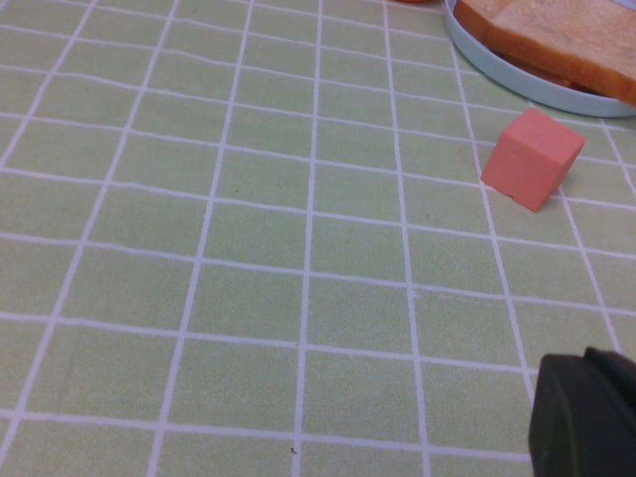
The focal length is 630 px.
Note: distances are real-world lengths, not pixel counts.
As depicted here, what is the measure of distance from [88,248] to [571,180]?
0.278m

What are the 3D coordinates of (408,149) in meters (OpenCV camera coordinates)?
(0.054, -0.053, 0.371)

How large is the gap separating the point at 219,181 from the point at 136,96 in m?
0.081

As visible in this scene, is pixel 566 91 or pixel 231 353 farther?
pixel 566 91

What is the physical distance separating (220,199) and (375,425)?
136 mm

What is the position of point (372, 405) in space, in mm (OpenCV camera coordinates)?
(21, 66, 245)

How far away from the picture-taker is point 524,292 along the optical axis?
0.305 metres

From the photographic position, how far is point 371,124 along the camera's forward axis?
38.2cm

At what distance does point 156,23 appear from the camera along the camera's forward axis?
1.360 feet

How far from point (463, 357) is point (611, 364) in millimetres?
167

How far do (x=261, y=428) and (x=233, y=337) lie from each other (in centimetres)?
4.2

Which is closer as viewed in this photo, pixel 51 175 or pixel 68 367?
pixel 68 367

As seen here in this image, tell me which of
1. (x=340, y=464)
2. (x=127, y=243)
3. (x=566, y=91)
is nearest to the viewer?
(x=340, y=464)

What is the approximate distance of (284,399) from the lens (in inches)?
9.45

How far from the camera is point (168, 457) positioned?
0.217m

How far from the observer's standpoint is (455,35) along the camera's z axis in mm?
448

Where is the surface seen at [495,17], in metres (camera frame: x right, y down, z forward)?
(0.120, -0.149, 0.423)

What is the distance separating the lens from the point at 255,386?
9.54 inches

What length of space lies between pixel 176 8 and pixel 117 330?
0.266 meters

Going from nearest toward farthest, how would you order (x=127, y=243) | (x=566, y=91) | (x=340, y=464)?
(x=340, y=464) → (x=127, y=243) → (x=566, y=91)

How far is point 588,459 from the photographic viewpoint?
0.280ft

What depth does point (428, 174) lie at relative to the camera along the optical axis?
0.358 meters

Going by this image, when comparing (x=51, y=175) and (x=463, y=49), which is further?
(x=463, y=49)
